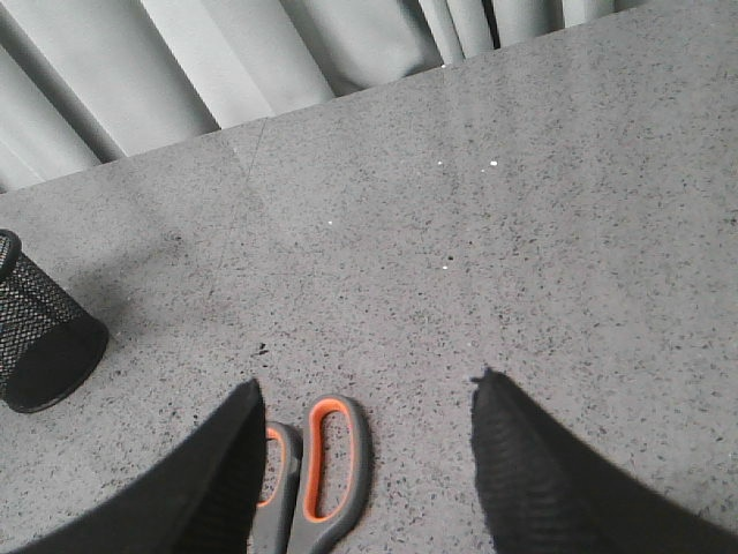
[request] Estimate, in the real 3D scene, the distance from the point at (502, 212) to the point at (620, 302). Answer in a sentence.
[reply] Between the point at (502, 212) and the point at (620, 302), the distance is 101 millimeters.
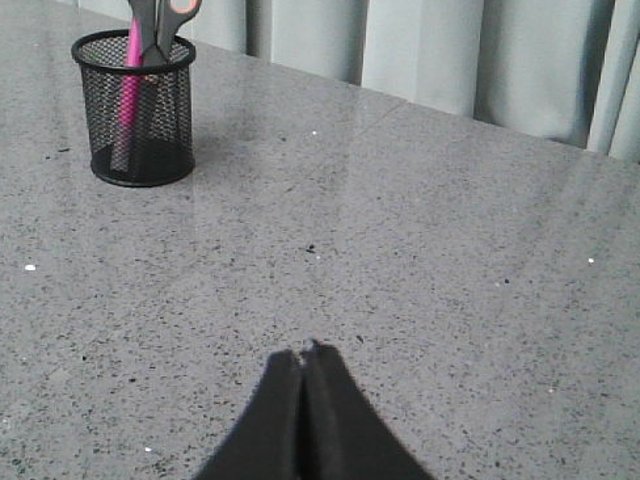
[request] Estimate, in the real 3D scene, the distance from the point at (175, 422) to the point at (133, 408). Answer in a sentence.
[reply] Between the point at (175, 422) and the point at (133, 408), the distance is 23 millimeters.
